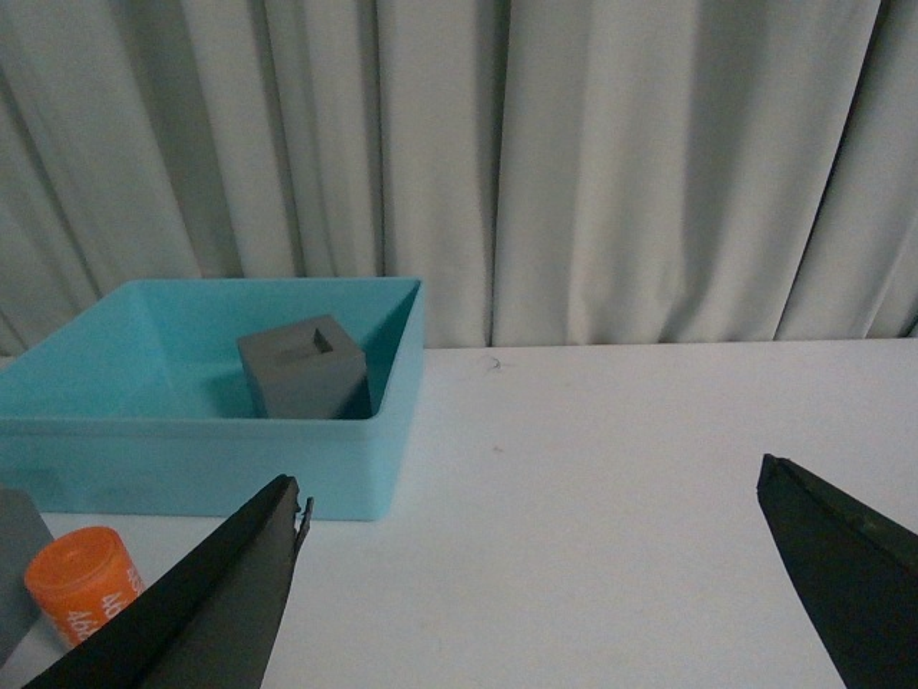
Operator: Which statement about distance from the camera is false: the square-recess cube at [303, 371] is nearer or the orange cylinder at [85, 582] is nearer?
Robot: The square-recess cube is nearer
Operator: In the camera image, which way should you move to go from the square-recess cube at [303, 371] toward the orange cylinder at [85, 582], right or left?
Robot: Left
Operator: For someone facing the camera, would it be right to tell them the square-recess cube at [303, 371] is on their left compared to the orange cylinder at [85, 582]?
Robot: Yes
